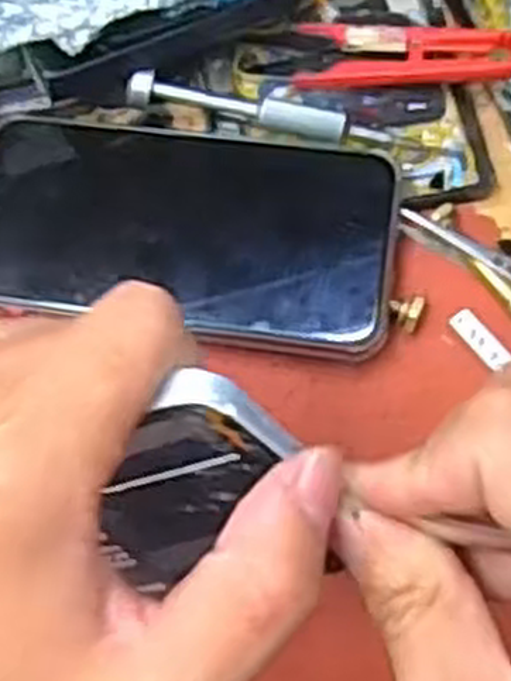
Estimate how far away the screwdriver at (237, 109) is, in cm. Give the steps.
Edge pixels: (126, 85), (349, 129)
Actual size across the line of sight: about 8.4 cm
Size in the image = sqrt((349 - 126)^2 + (129 - 85)^2) = 227 px
Focal length: about 1090 px
Distance from the camera = focal length * actual size / size in the image = 1090 * 8.4 / 227 = 40.3 cm
